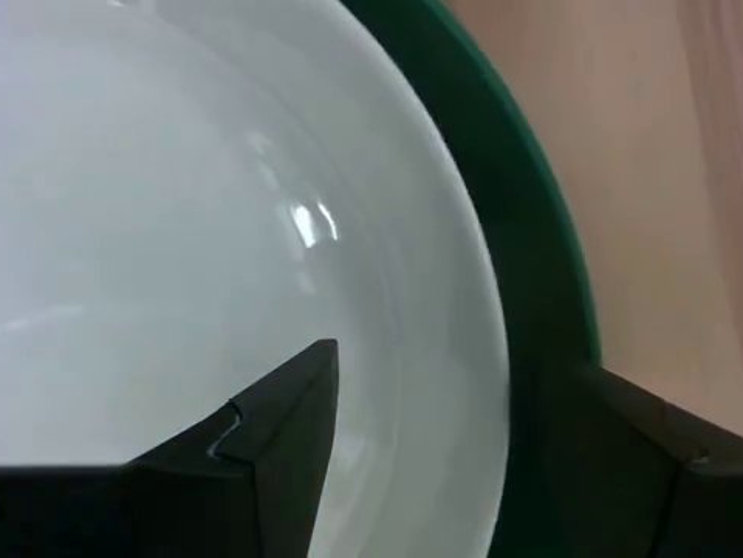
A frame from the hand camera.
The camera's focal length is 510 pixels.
Question: After a 2.6 cm push forward along its pointing axis, is the end effector still shy of the white dish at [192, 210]?
Answer: Yes.

Question: How far to the side of the end effector does the white dish lie? Report lengths in centimeters. Tell me briefly.
Answer: Just about 6.6 cm left.

Question: Should the gripper go up or down in the onboard camera view so it's aimed squarely at the white dish? Tell me briefly.
Answer: Up, toward the white dish.

